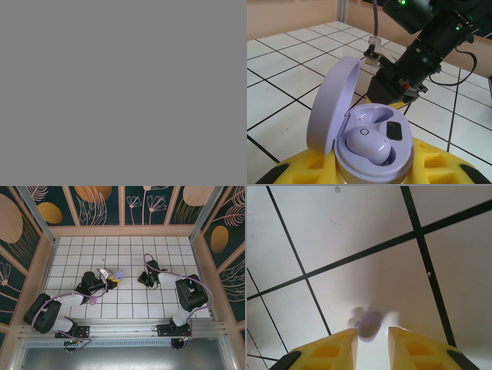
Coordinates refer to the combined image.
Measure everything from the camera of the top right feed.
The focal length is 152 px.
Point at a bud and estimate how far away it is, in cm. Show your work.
Pixel: (367, 145)
Edge pixels: (349, 133), (389, 154)
Span in the image = √((389 - 349)² + (154 - 133)²) = 45 px
Actual span ≈ 2.1 cm
Depth = focal length · actual span / span in the image = 152 · 2.1 / 45 = 7.1 cm
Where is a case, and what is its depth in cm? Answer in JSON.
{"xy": [329, 107], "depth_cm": 5.5}
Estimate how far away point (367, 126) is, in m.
0.087
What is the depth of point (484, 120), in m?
0.362
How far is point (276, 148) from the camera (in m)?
0.227
